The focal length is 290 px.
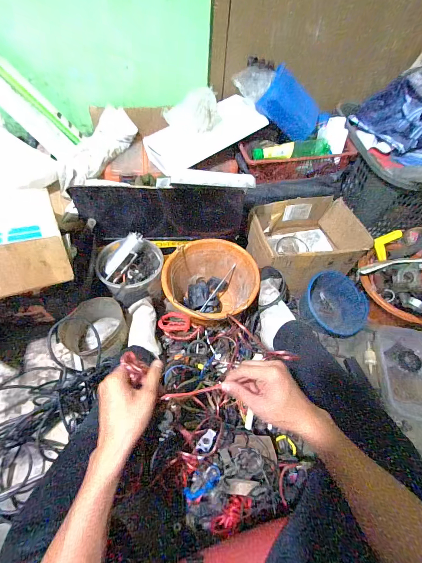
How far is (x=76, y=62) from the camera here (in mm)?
768

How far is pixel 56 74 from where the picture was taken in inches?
30.72

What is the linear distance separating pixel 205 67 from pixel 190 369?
83.5 centimetres

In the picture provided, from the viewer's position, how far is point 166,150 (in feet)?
2.603

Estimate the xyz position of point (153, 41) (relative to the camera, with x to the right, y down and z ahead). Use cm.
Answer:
(-15.1, -63.2, 75.3)

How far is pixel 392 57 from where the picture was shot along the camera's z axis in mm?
862

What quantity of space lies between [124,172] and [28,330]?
0.522m

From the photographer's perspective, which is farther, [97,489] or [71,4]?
[71,4]

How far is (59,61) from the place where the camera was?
2.494 feet

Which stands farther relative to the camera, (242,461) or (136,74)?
(136,74)

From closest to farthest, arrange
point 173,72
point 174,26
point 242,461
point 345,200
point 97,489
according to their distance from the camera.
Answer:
point 97,489, point 242,461, point 174,26, point 173,72, point 345,200

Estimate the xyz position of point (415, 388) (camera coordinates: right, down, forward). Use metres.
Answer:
(0.554, 0.291, 0.774)

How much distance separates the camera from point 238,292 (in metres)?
0.867

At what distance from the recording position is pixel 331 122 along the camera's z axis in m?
0.894

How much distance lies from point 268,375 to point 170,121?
736 millimetres

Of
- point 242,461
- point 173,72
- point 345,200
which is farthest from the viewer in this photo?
point 345,200

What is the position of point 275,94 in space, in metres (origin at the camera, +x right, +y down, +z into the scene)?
(0.177, -0.511, 0.783)

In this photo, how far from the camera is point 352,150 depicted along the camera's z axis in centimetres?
85.2

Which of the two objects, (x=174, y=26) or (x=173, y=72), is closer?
(x=174, y=26)

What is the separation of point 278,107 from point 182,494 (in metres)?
0.975

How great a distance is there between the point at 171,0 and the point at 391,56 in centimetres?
65.9

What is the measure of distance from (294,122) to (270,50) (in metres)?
0.224

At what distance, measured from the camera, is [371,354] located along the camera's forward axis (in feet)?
2.661
